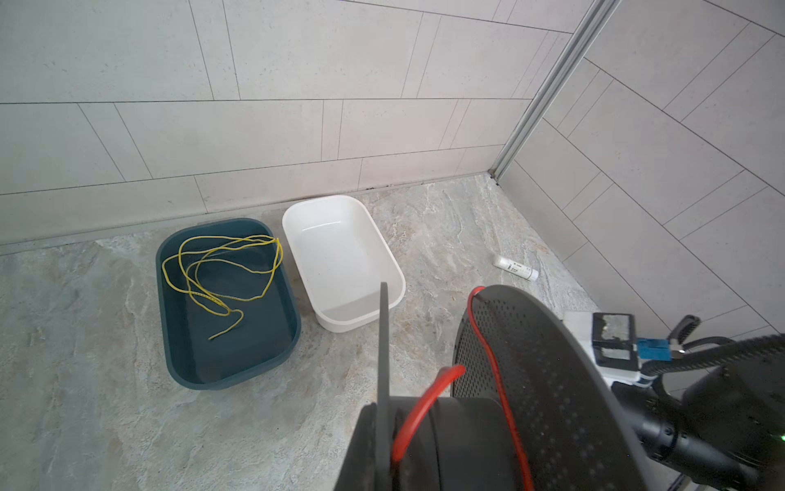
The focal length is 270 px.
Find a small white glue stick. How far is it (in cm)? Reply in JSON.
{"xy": [503, 263], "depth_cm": 61.1}
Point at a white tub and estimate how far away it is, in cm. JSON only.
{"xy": [344, 260], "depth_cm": 54.2}
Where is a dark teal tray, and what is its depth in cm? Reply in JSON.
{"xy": [208, 365], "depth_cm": 39.4}
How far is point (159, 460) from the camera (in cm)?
33.3
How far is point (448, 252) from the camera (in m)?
0.617
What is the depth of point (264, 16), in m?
0.370
